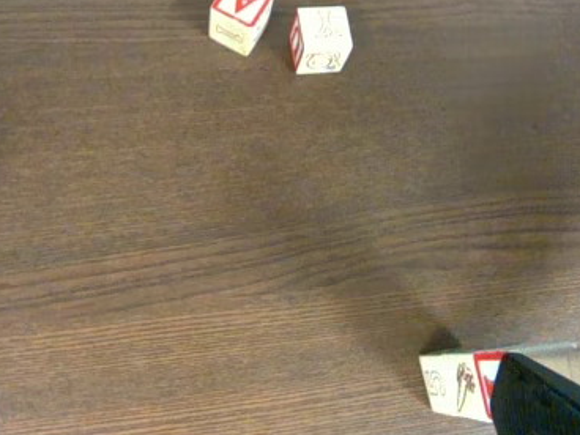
the pale end block seen at <319, 32> broader than 1.9 cm
Answer: Yes.
How far is the plain-faced block seen at <241, 5> from where the picture was taken in cm? Leave out the unit.
Answer: 31.2
Find the depth of the pale end block seen at <319, 32>. Use cm. Leave out the unit.
Answer: 31.2
